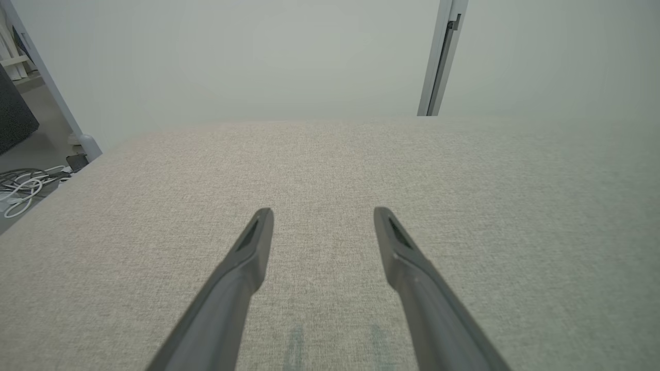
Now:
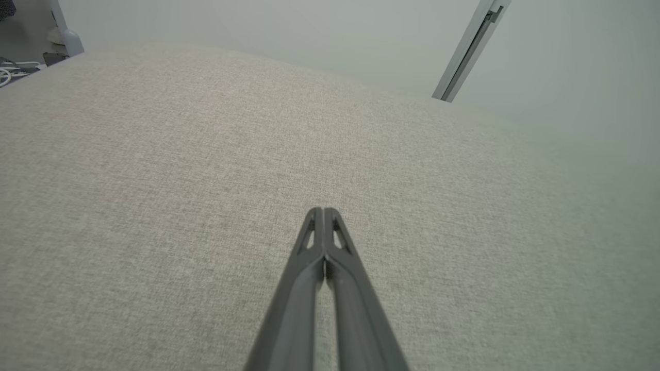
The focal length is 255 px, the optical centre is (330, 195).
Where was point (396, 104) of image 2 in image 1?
[376, 135]
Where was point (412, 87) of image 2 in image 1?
[396, 108]
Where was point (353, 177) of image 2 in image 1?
[342, 220]
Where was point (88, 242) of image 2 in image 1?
[119, 335]
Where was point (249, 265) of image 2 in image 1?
[256, 327]
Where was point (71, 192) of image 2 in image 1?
[101, 292]
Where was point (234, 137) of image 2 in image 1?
[231, 208]
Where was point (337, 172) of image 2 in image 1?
[326, 219]
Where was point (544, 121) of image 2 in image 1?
[537, 104]
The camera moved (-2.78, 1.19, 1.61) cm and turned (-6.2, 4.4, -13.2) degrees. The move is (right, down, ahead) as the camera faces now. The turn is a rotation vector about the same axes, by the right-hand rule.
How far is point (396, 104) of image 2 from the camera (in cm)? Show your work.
In image 1: (376, 135)
Lens distortion: small
With the camera's turn undone = (376, 135) rotated by (6.2, -4.4, 13.2) degrees = (373, 116)
Disparity in x = 373 - 396 = -23 px
Pixels from centre = 373 - 330 = 43 px
Depth = (focal length * move right - pixels from centre * move ahead) / disparity = (255 * (-2.78) - 43 * 1.61) / (-23) = (-708.9 - 69.23) / (-23) = -778.13 / (-23) = 33.8 cm
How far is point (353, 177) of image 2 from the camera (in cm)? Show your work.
In image 1: (342, 220)
Lens distortion: small
With the camera's turn undone = (342, 220) rotated by (6.2, -4.4, 13.2) degrees = (320, 192)
Disparity in x = 320 - 353 = -33 px
Pixels from centre = 320 - 330 = -10 px
Depth = (focal length * move right - pixels from centre * move ahead) / disparity = (255 * (-2.78) - (-10) * 1.61) / (-33) = (-708.9 - (-16.1)) / (-33) = -692.8 / (-33) = 21.0 cm
